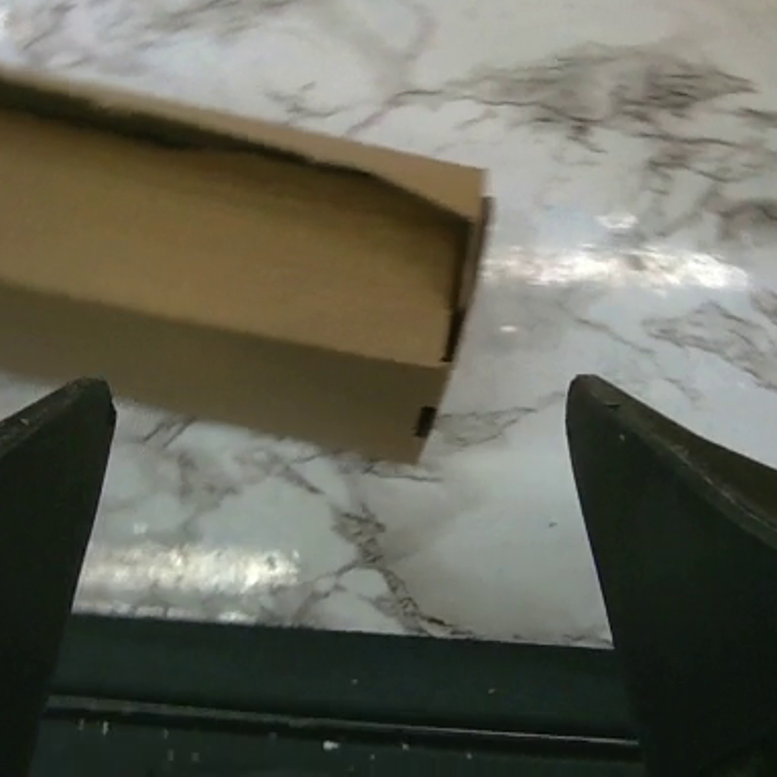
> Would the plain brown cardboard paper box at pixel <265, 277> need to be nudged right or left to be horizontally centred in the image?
right
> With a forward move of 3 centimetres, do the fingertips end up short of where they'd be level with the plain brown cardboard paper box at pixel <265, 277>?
yes
